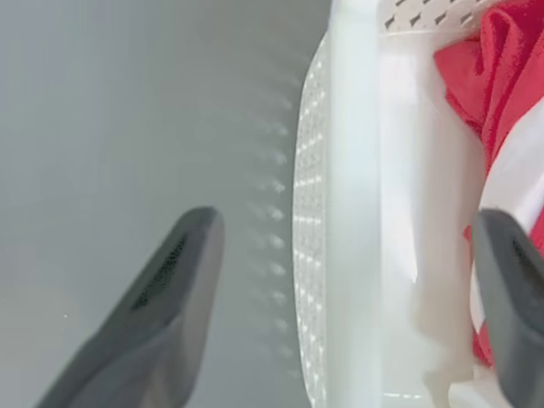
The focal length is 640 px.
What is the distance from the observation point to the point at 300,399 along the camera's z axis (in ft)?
0.90

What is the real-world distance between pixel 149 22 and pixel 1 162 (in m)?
0.08

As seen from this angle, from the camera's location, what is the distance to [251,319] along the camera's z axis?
10.80 inches

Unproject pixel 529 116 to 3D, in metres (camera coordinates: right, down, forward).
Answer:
(0.095, -0.032, 0.226)

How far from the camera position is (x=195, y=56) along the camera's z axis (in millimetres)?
273

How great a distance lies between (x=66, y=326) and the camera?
0.880 ft

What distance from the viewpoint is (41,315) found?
0.27 metres

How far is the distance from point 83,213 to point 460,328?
0.16 metres

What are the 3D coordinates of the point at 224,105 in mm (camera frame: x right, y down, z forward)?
(-20, -43, 274)

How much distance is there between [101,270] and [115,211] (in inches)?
1.00

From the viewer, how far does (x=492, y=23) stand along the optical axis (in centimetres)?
23.9

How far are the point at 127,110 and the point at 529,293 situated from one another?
216 millimetres

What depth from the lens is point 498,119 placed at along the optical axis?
0.785 feet

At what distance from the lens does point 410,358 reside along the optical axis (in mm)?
259

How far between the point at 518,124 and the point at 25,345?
0.705 feet

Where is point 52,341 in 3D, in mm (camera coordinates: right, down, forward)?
(-90, 56, 268)

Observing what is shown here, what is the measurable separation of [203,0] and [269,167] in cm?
7.6

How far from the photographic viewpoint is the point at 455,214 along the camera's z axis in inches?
10.24
